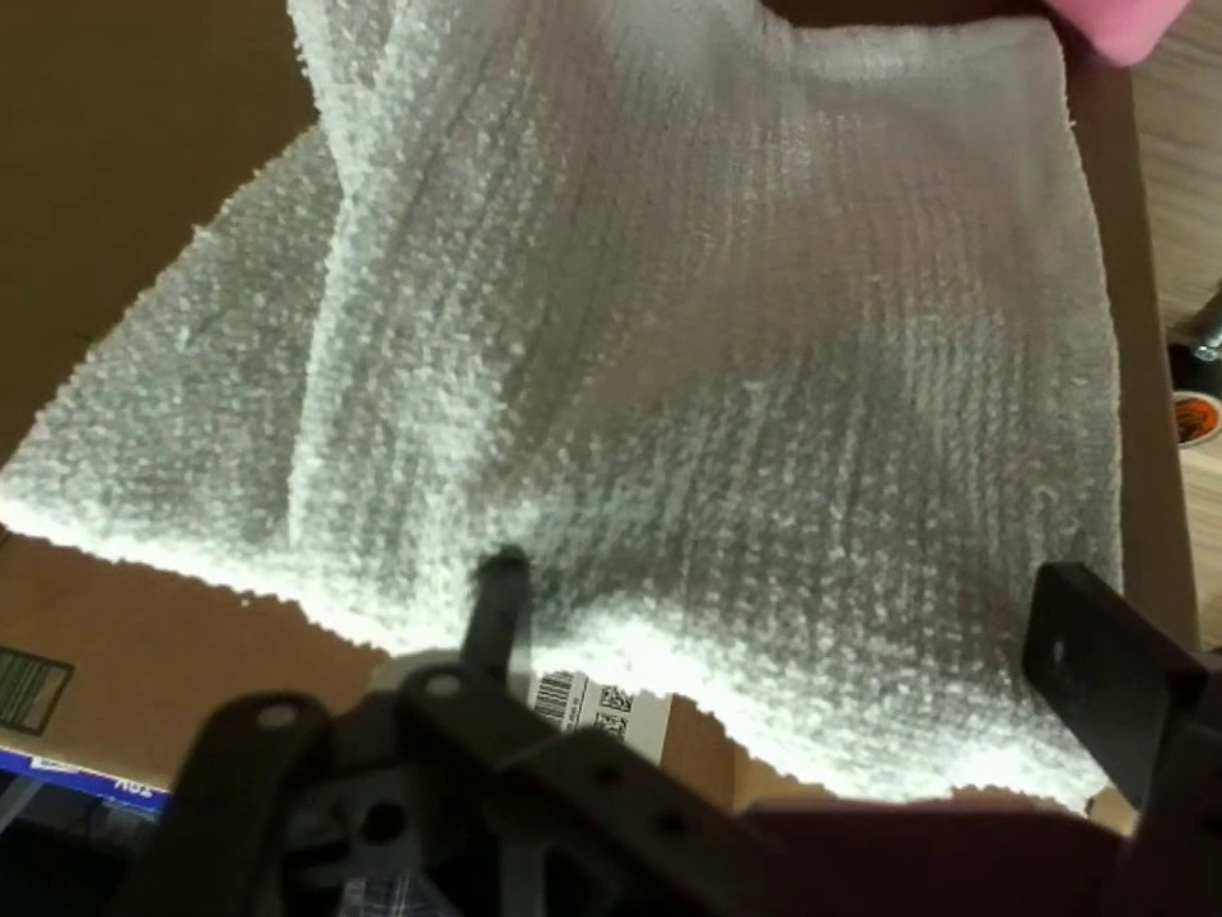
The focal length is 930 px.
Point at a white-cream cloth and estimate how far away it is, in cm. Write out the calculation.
Position in the image: (638, 310)
Opposite edges: (93, 350), (1116, 420)
Size in pixels = sqrt((1116 - 93)**2 + (420 - 350)**2) = 1025 px
Actual size ~ 19.4 cm
Depth = focal length * actual size / size in pixels = 930 * 19.4 / 1025 = 17.6 cm
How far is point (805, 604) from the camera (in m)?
0.153
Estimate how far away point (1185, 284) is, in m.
0.399
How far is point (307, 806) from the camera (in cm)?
10.0
